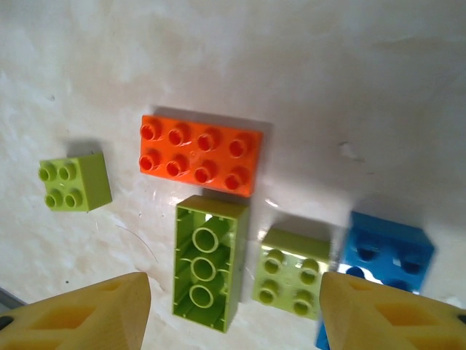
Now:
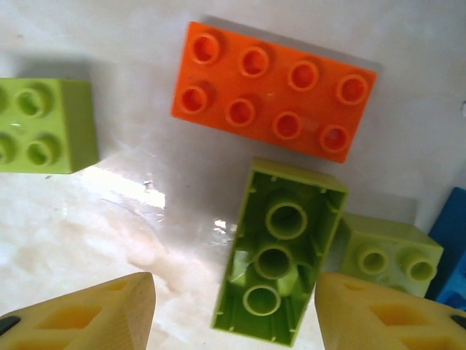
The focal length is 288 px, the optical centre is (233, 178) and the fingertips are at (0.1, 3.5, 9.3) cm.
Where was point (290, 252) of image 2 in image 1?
[211, 262]
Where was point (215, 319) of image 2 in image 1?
[173, 308]
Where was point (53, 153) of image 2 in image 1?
[77, 200]
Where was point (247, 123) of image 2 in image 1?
[177, 175]
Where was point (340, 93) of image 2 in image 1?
[229, 152]
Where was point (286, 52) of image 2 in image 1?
[196, 127]
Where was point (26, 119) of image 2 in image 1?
[64, 181]
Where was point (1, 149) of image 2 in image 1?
[54, 199]
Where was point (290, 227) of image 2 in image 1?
[209, 244]
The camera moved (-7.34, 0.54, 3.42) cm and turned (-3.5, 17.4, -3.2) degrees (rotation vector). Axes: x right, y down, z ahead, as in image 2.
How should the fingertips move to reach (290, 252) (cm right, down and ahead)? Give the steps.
Same point in image 1: (211, 262)
Lens distortion: small
Corrected for the turn = (211, 262) rotated by (3.5, -17.4, 3.2) degrees = (115, 245)
Disparity in x = 115 − 290 = -175 px
Pixels from centre = 115 − 233 = -118 px
Depth = (focal length × move right − pixels from centre × move ahead) ÷ disparity = (288 × (-7.34) − (-118) × 3.42) ÷ (-175) = (-2113.92 − (-403.56)) ÷ (-175) = -1710.36 ÷ (-175) = 9.8 cm
Right of the camera = (x − centre x) × depth ÷ focal length = (290 − 233) × 9.8 ÷ 288 = 1.9 cm
Down from the camera = (y − centre y) × depth ÷ focal length = (252 − 178) × 9.8 ÷ 288 = 2.5 cm
Offset = (right, down, depth) − fingertips = (1.9, 2.5, 9.8) − (0.1, 3.5, 9.3) = (1.8, -1.0, 0.5) cm
Would the fingertips close on that exact spot? maybe
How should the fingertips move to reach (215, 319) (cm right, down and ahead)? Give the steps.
Same point in image 1: (173, 308)
Lens distortion: small
Corrected for the turn = (173, 308) rotated by (3.5, -17.4, 3.2) degrees = (68, 295)
Disparity in x = 68 − 215 = -147 px
Pixels from centre = 68 − 233 = -165 px
Depth = (focal length × move right − pixels from centre × move ahead) ÷ disparity = (288 × (-7.34) − (-165) × 3.42) ÷ (-147) = (-2113.92 − (-564.3)) ÷ (-147) = -1549.62 ÷ (-147) = 10.5 cm
Right of the camera = (x − centre x) × depth ÷ focal length = (215 − 233) × 10.5 ÷ 288 = -0.7 cm
Down from the camera = (y − centre y) × depth ÷ focal length = (319 − 178) × 10.5 ÷ 288 = 5.1 cm
Offset = (right, down, depth) − fingertips = (-0.7, 5.1, 10.5) − (0.1, 3.5, 9.3) = (-0.8, 1.6, 1.2) cm
Would the fingertips close on that exact spot? no
